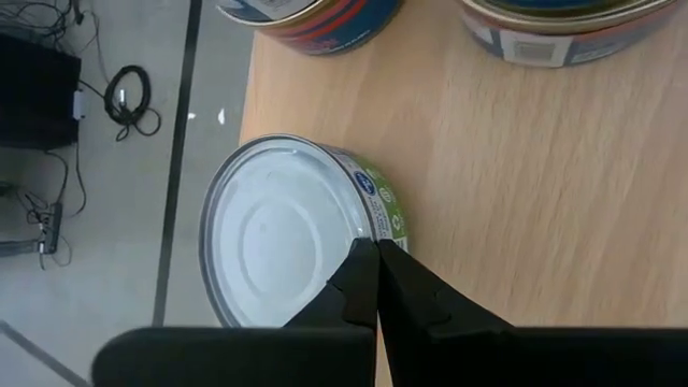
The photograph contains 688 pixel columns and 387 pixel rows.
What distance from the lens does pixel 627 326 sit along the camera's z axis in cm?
11.9

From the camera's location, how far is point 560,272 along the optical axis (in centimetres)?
12.7

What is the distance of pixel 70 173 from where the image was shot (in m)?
1.817

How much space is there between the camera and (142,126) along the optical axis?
1562 millimetres

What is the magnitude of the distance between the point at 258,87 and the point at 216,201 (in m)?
0.069

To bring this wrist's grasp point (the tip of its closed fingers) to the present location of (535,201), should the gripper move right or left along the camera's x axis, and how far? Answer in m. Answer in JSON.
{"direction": "right", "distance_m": 0.061}

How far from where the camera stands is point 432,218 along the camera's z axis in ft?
0.478

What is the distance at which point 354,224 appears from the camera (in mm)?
116

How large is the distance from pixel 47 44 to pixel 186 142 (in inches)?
43.51

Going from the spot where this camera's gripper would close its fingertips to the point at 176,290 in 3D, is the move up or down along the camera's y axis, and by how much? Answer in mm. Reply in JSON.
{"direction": "down", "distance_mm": 385}

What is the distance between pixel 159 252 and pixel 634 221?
1.707m

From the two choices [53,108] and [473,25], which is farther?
[53,108]

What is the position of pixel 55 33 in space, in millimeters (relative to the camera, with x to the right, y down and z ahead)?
(-1565, -876, 1852)

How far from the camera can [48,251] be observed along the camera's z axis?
6.246ft

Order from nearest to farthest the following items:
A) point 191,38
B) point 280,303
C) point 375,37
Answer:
point 280,303
point 375,37
point 191,38

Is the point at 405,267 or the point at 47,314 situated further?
the point at 47,314

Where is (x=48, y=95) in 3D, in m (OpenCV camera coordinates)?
(-1.444, -0.493, 1.670)

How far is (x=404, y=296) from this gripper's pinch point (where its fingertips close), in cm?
3.8

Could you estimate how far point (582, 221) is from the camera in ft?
0.407

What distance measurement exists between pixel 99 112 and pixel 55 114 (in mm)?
221

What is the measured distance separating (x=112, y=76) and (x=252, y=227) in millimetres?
1949

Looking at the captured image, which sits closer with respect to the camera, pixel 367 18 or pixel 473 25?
pixel 473 25

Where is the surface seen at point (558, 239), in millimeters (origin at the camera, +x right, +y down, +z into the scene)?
(78, 16, 127)

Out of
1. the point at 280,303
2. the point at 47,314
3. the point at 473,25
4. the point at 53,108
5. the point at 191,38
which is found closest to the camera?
the point at 473,25

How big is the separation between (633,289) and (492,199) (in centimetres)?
5.5

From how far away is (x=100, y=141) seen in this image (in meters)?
1.697

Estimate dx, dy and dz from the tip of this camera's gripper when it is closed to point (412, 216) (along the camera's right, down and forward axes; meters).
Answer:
(0.018, -0.011, 0.040)
